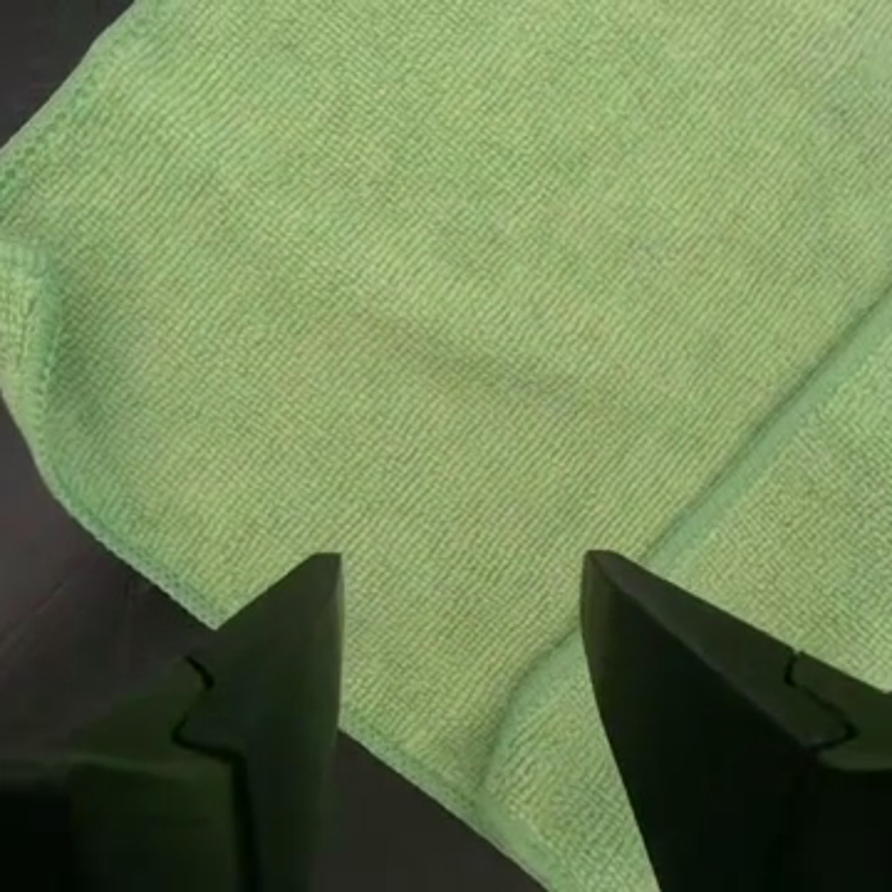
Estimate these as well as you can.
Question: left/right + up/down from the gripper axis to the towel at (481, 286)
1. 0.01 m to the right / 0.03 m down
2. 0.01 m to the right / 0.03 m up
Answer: 2.

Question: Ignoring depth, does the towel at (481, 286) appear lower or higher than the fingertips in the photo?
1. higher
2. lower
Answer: 1.

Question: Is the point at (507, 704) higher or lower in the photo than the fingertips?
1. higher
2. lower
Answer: 2.

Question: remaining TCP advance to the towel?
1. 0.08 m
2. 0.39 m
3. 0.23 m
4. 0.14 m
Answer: 1.

